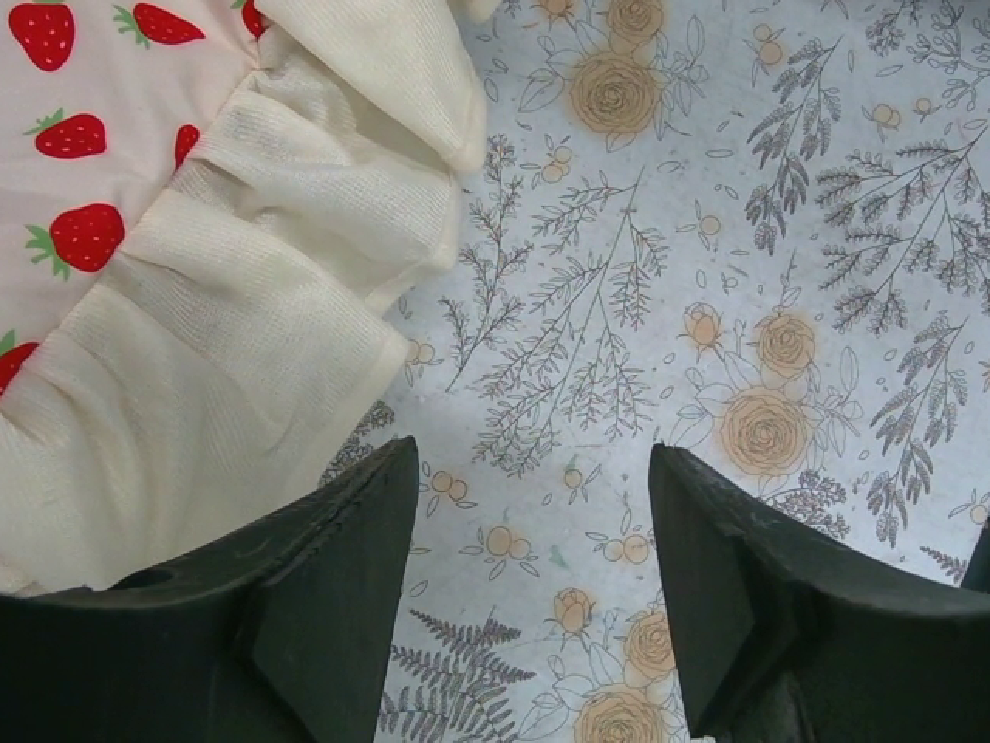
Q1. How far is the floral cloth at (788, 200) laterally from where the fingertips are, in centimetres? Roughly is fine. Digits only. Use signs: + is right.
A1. +12

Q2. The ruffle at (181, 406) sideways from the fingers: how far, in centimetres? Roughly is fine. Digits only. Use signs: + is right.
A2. -9

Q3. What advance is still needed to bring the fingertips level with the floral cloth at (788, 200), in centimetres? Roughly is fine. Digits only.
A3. 18

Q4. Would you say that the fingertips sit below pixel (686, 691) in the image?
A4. no

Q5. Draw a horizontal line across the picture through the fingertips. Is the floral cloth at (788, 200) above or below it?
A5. above

